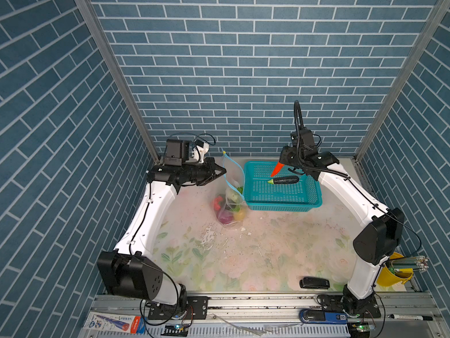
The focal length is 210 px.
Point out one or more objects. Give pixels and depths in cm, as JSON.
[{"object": "purple onion toy", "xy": [225, 216], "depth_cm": 91.8}, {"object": "dark eggplant toy", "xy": [277, 181], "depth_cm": 108.4}, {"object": "yellow potato toy", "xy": [240, 214], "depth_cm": 91.2}, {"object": "clear zip top bag", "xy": [232, 210], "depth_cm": 83.8}, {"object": "aluminium rail base", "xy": [105, 309], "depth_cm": 75.8}, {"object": "black stapler", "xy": [308, 282], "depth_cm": 77.3}]
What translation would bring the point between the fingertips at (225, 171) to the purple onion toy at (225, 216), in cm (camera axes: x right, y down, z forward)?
-1.8, 19.5, 15.4
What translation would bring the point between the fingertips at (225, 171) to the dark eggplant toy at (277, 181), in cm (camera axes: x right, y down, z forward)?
22.8, 4.6, 32.0
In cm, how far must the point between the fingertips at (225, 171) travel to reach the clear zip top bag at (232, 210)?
17.0
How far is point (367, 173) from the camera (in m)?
1.19
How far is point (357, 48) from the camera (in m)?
0.83
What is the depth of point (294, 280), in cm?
81.8
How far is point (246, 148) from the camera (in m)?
1.23
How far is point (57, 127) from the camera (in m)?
0.62
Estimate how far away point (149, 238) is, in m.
0.45
